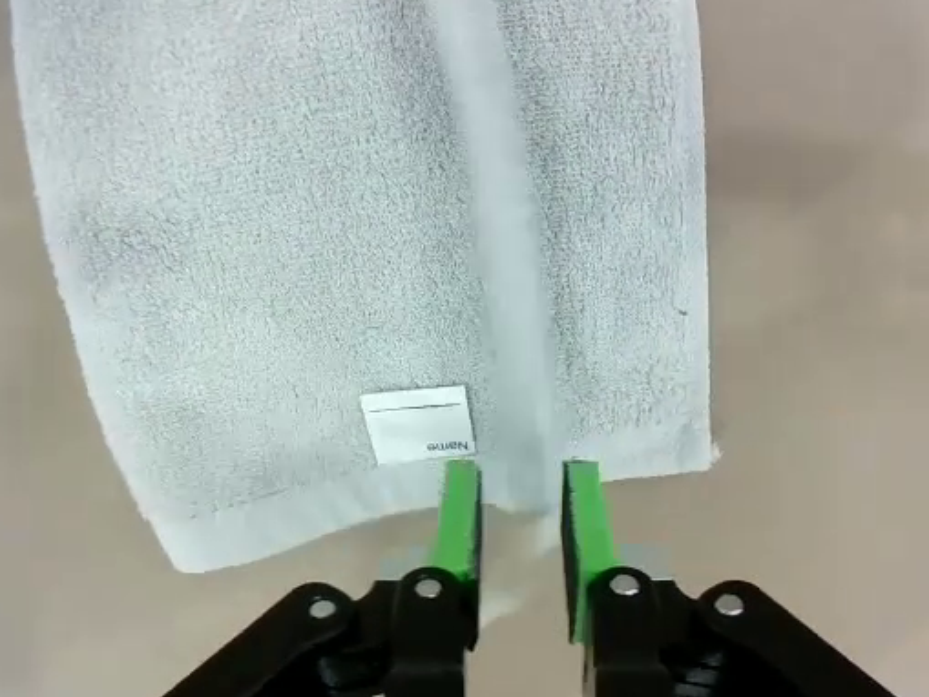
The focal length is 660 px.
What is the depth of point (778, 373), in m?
0.20
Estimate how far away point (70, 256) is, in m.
0.18
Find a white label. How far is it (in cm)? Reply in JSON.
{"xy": [420, 424], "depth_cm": 20.1}
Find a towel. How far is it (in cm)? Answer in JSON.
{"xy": [364, 141], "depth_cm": 17.0}
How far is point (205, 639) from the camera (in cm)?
24.0
